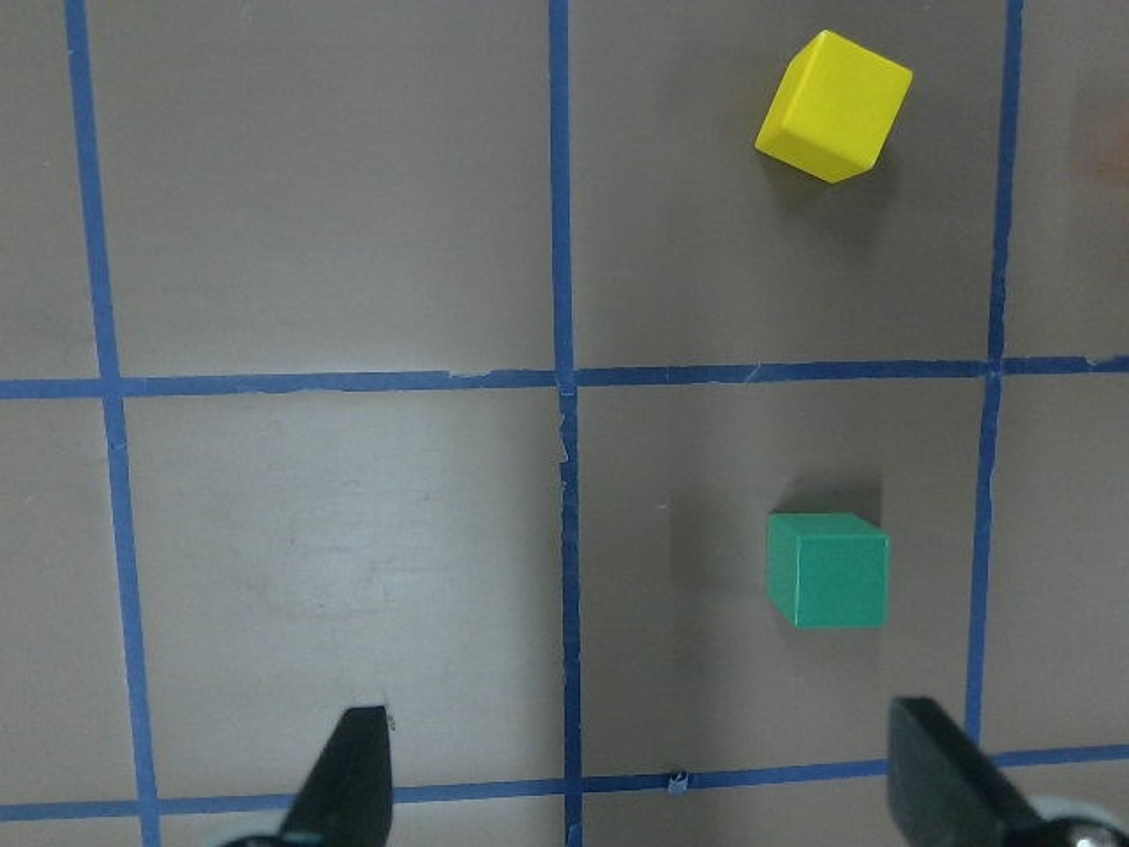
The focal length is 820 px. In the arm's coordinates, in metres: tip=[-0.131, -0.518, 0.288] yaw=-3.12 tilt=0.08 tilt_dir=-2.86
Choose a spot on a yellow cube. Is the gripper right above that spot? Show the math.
Yellow cube: at (840, 92)
Spot straight below the gripper: (555, 482)
Gap right in the image ≈ 0.137 m
Gap up in the image ≈ 0.191 m
Image right, in the arm's axes = (cos(yaw), sin(yaw)) = (cos(-3.12), sin(-3.12)) = (-1.000, -0.022)
Image up, in the arm's axes = (-sin(yaw), cos(yaw)) = (0.022, -1.000)
Move = gap right × image right + gap up × image up = 0.137 × (-1.000, -0.022) + 0.191 × (0.022, -1.000) = (-0.133, -0.194) m
New position = tip + move = (-0.131, -0.518) + (-0.133, -0.194) = (-0.264, -0.712) m
Distance to move = √((-0.133)² + (-0.194)²) = 0.235 m
Lined up (within 0.02 m)? 0.235 ≥ 0.02, so no
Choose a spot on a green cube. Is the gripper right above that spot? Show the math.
Green cube: at (829, 560)
Spot straight below the gripper: (555, 482)
Gap right in the image ≈ 0.137 m
Gap up in the image ≈ -0.037 m
Image right, in the arm's axes = (cos(yaw), sin(yaw)) = (cos(-3.12), sin(-3.12)) = (-1.000, -0.022)
Image up, in the arm's axes = (-sin(yaw), cos(yaw)) = (0.022, -1.000)
Move = gap right × image right + gap up × image up = 0.137 × (-1.000, -0.022) + (-0.037) × (0.022, -1.000) = (-0.138, 0.034) m
New position = tip + move = (-0.131, -0.518) + (-0.138, 0.034) = (-0.269, -0.484) m
Distance to move = √((-0.138)² + 0.034²) = 0.142 m
Lined up (within 0.02 m)? 0.142 ≥ 0.02, so no
